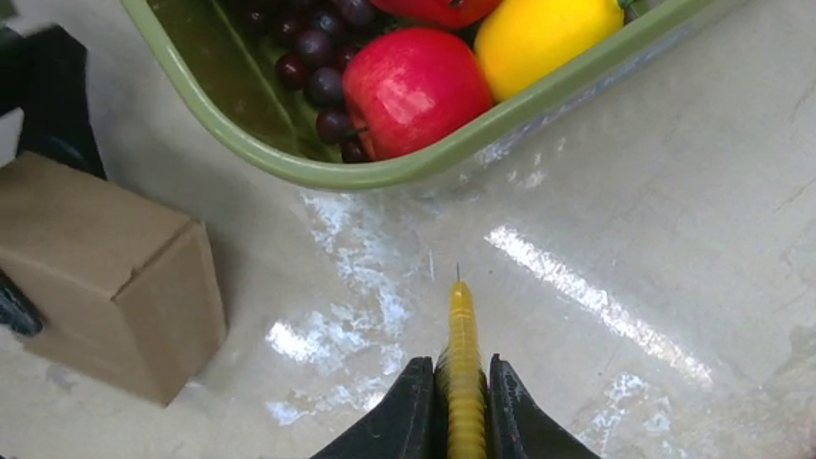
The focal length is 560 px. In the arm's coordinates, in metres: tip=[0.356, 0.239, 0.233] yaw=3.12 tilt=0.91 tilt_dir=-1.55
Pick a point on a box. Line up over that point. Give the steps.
Box: at (111, 265)
Going straight down, the gripper lands at: (461, 371)
Offset right in the picture ≈ -0.178 m
Offset up in the picture ≈ 0.040 m
Picture right, in the arm's axes = (cos(yaw), sin(yaw)) = (cos(3.12), sin(3.12)) = (-1.000, 0.022)
Picture up, in the arm's axes = (-sin(yaw), cos(yaw)) = (-0.022, -1.000)
Move = offset right * picture right + offset up * picture up = -0.178 * (-1.000, 0.022) + 0.040 * (-0.022, -1.000) = (0.177, -0.044) m
Target = tip + move = (0.356, 0.239) + (0.177, -0.044) = (0.533, 0.195) m
Distance to move = sqrt(0.177^2 + (-0.044)^2) = 0.182 m
Lined up already (within 0.02 m)? 0.182 >= 0.02, so no
